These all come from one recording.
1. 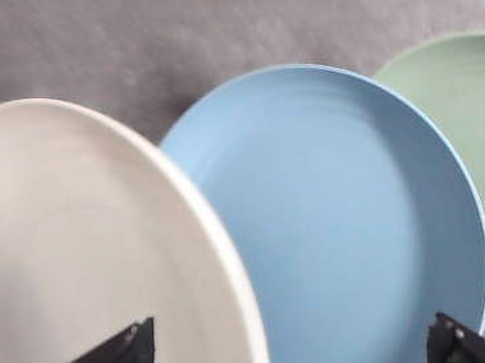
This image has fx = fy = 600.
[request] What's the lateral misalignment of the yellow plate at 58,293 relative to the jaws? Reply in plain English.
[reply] Taken left-right from the claw, the yellow plate at 58,293 is located 10.4cm to the left.
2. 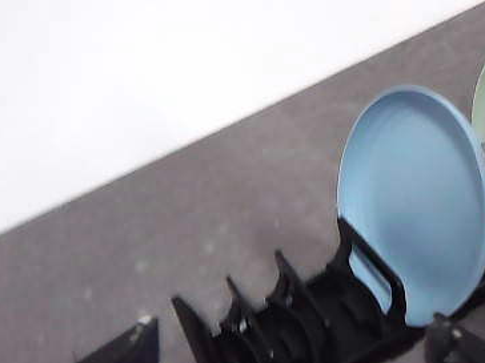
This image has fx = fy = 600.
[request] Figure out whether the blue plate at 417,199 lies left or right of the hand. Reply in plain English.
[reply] In this image, the blue plate at 417,199 sits on the gripper's right.
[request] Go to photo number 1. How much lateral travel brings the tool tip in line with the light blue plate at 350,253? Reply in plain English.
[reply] The horizontal offset in the image from the tool tip to the light blue plate at 350,253 is 2.9cm to the right.
